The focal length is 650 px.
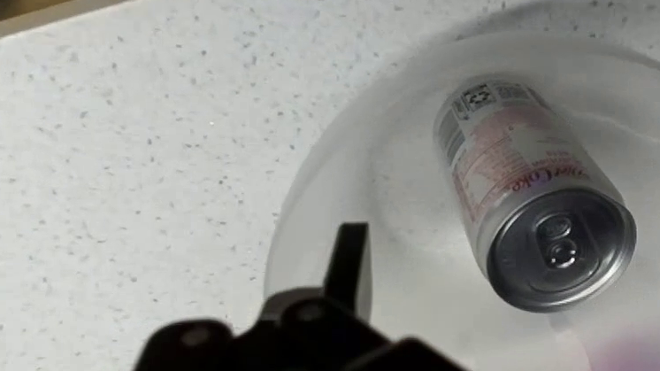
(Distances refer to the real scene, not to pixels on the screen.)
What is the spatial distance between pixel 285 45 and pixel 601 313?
19.8cm

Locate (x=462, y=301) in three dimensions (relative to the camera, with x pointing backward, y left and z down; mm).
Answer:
(-345, -72, 63)

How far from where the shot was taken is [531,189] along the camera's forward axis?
0.207 metres

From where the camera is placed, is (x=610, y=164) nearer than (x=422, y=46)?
Yes

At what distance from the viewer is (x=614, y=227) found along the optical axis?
0.682 feet

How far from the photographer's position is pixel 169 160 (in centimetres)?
31.4

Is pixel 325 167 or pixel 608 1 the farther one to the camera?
pixel 608 1

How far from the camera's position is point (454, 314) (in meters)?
0.343

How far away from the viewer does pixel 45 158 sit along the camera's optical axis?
1.022 feet

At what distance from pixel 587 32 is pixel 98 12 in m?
0.211

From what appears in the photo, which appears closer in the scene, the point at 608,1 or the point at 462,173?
the point at 462,173

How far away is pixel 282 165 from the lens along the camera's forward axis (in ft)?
1.039

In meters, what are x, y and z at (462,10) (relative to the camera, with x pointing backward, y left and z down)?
(-0.278, -0.058, -0.077)

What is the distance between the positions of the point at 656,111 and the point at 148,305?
0.268m

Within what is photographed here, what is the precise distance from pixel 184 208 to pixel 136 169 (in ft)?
0.095

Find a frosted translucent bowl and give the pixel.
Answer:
(320, 189)

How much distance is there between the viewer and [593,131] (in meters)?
0.250

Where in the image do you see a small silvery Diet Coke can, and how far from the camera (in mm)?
(532, 189), 207 mm

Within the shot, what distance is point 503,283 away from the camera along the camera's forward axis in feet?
0.723
